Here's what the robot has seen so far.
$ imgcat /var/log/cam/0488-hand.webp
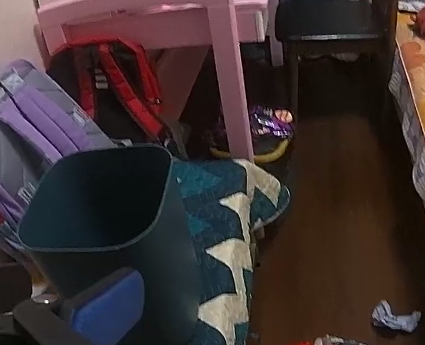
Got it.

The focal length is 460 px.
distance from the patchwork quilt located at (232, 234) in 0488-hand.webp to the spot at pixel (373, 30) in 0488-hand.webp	99.8 cm
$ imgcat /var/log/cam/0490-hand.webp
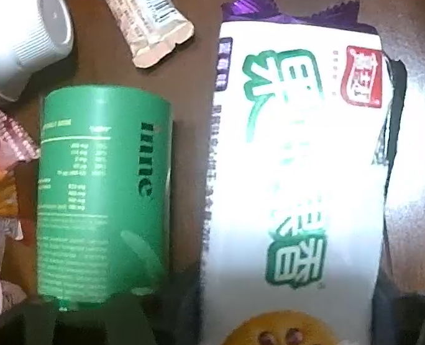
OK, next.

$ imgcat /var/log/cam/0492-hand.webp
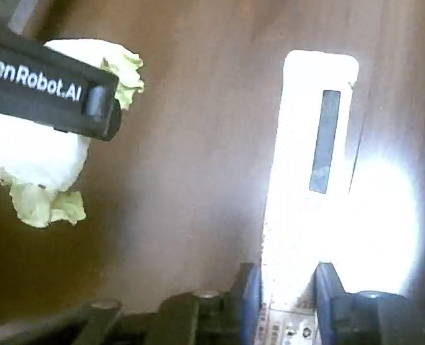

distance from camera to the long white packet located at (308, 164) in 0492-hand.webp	15.3 cm
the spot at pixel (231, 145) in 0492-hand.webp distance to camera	49.1 cm
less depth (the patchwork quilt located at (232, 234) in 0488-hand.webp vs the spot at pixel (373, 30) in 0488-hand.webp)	the patchwork quilt located at (232, 234) in 0488-hand.webp
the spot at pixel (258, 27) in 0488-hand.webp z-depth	101.3 cm
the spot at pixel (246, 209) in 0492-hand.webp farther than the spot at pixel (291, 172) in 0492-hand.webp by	31.8 cm
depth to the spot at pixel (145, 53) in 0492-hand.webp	53.2 cm
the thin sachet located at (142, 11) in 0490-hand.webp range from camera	18.0 cm
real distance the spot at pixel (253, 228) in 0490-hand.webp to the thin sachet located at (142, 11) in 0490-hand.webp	11.1 cm
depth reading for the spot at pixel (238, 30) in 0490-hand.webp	11.8 cm
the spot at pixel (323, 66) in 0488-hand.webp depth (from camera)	219.6 cm
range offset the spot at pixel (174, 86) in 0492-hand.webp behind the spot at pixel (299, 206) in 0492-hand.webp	36.7 cm
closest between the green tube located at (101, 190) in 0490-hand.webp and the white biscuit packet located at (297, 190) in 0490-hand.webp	the white biscuit packet
